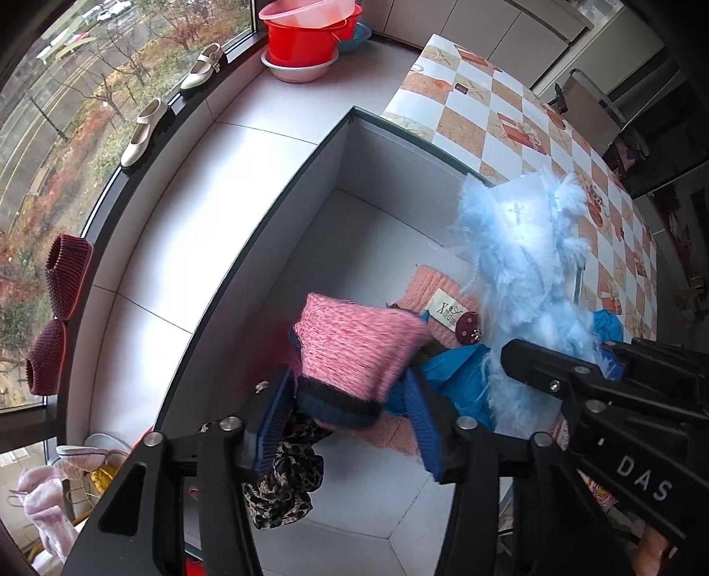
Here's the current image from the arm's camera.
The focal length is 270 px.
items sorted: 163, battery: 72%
Quick sanity check: pixel (440,149) more than 30 centimetres out from the camera? Answer yes or no.
Answer:
No.
What's the depth to the leopard-print cloth at (288,483) in centimetres?
Answer:
About 12.1 centimetres.
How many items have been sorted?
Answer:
163 items
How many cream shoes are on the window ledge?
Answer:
Two
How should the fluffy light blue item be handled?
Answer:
Grip it gently, avoid pulling the fluff
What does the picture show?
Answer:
A black gripper holds a pink knitted item over an open grey box with other soft items, beside a checkered table and a window.
Depth of the blue cloth at (456,372) from the viewer in centimetres?
Answer:
About 18.2 centimetres.
